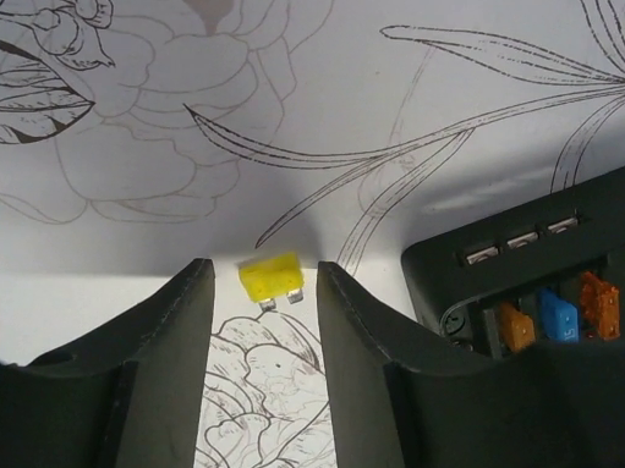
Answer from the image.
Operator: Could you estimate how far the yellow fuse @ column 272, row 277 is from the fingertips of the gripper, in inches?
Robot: 0.4 in.
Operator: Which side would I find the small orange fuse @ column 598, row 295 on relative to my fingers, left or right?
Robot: Right.
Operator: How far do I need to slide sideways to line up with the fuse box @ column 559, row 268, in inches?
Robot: 3.3 in to the right.
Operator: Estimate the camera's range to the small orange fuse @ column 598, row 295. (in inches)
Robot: 5.3 in.
